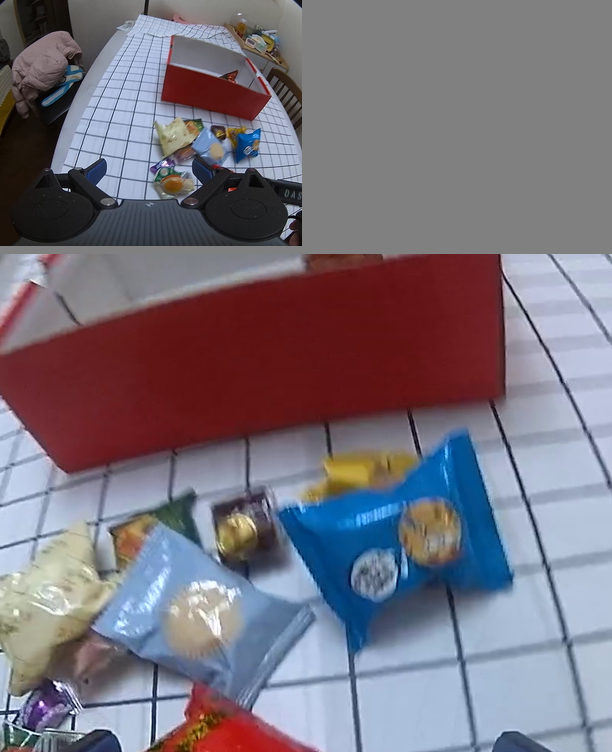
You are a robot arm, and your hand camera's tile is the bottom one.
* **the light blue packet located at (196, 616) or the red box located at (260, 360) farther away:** red box
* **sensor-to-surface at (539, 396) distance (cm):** 31
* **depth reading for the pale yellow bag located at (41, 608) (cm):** 25
